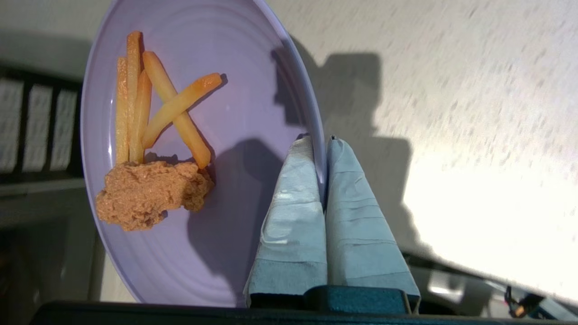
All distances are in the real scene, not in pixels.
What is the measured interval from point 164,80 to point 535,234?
0.959ft

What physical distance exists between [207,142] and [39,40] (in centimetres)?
39.7

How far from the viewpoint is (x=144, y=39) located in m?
0.178

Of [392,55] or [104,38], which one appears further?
[392,55]

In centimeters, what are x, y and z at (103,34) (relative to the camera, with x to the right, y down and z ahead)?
(-11.4, -7.9, 17.7)

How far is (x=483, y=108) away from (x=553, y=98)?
0.047 m

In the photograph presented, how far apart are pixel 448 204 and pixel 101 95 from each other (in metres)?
0.275

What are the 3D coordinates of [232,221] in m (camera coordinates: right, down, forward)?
(-0.035, 0.035, 0.174)

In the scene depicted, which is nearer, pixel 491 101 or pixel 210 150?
pixel 210 150

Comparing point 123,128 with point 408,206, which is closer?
point 123,128

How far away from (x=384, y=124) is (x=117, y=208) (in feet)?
0.699

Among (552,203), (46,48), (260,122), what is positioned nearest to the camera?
(260,122)

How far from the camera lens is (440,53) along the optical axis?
0.243 m

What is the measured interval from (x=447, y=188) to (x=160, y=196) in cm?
22.0

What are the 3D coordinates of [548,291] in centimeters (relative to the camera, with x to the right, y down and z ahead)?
(19.9, 9.9, 22.3)

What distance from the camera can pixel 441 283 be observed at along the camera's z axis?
9.65 inches

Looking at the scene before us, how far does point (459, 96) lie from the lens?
240mm

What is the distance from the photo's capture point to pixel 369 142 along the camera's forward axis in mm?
262

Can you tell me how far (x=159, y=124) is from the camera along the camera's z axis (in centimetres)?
17.1

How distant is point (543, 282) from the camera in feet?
0.734

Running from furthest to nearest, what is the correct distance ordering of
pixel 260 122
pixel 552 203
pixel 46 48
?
pixel 46 48, pixel 552 203, pixel 260 122

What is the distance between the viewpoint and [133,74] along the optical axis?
17.4cm

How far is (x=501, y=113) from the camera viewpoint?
231 millimetres
